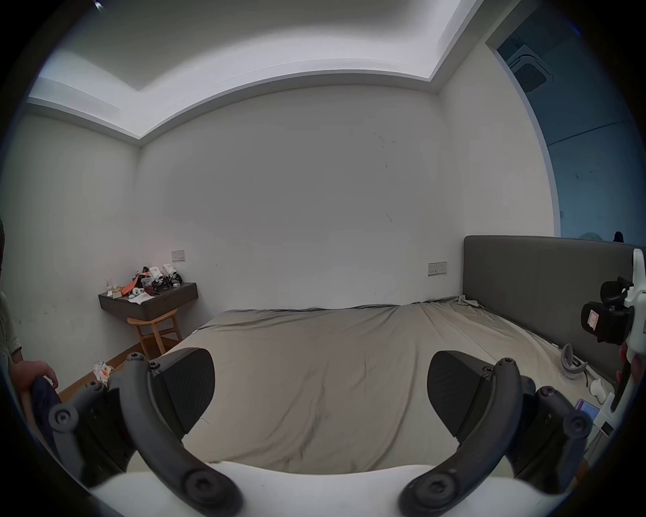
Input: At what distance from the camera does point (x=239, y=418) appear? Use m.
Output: Approx. 0.412 metres
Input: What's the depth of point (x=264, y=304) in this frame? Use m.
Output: Approx. 1.391 metres
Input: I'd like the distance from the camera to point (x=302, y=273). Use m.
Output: Approx. 1.345 metres
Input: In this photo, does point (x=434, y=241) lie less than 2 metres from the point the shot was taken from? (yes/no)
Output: Yes
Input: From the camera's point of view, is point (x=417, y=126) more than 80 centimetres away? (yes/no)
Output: Yes
